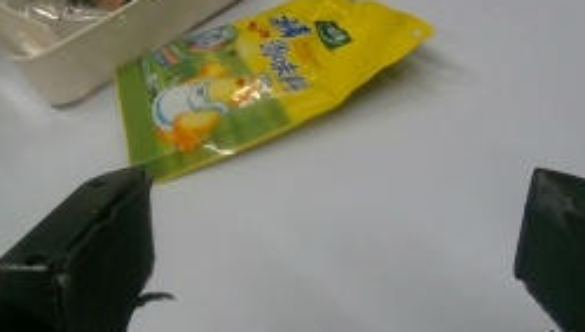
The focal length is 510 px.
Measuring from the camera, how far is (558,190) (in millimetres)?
84

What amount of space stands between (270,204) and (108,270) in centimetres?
20.3

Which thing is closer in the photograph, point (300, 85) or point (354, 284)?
point (354, 284)

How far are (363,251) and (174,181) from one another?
125mm

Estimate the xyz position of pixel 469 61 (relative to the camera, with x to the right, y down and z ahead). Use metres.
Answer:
(0.115, -0.068, 0.334)

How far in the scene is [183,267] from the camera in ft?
0.851

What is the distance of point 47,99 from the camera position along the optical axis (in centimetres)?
37.1

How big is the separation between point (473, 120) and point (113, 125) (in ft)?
0.784

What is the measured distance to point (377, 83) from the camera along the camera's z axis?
1.101 ft

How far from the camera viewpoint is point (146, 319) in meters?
0.242

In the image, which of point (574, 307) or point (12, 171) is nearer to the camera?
point (574, 307)

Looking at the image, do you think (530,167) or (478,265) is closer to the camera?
(478,265)

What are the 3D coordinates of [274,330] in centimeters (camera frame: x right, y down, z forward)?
(-0.8, 7.4, 22.6)

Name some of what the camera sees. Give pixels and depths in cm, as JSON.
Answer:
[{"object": "yellow pouch", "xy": [258, 71], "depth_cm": 33.2}]

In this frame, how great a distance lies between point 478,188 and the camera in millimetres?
261

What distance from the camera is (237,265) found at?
255 mm

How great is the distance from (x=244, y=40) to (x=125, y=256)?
298mm

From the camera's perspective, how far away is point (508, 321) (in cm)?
21.0
